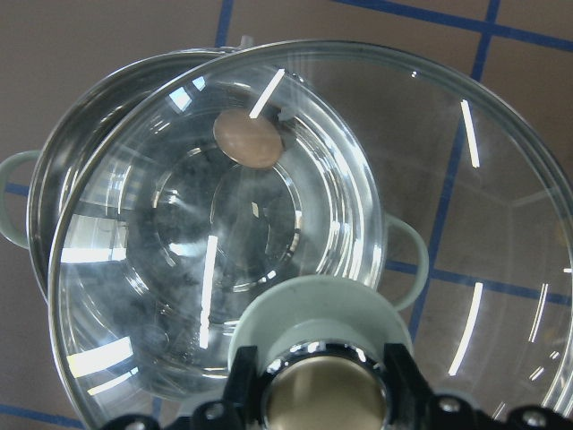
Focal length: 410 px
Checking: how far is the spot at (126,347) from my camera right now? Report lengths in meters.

0.225 meters

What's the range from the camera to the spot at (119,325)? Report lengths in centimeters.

22.8 centimeters

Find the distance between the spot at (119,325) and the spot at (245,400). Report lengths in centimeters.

13.7 centimeters

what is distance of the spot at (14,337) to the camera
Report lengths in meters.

0.421 meters

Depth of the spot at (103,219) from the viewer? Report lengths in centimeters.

22.7 centimeters

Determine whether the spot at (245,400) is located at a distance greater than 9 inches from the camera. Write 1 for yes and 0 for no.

0

